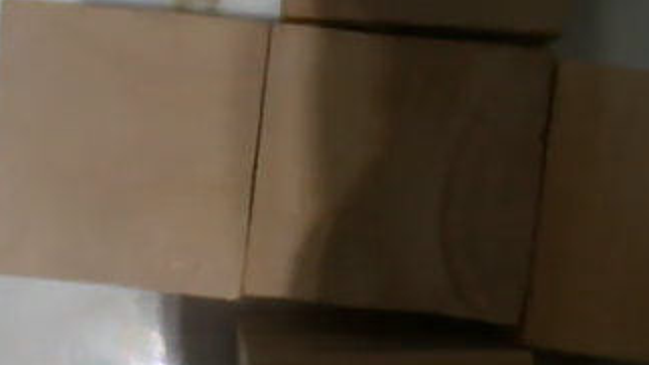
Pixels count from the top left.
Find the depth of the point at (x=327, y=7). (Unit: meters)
0.190 meters
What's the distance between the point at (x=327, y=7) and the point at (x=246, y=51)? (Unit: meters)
0.019 meters
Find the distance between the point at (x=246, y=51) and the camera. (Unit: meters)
0.190 meters
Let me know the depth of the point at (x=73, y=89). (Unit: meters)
0.187 meters
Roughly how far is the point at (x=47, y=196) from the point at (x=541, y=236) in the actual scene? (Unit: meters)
0.104 meters
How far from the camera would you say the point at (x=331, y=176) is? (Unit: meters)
0.191 meters
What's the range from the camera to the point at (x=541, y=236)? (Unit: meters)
0.196 meters
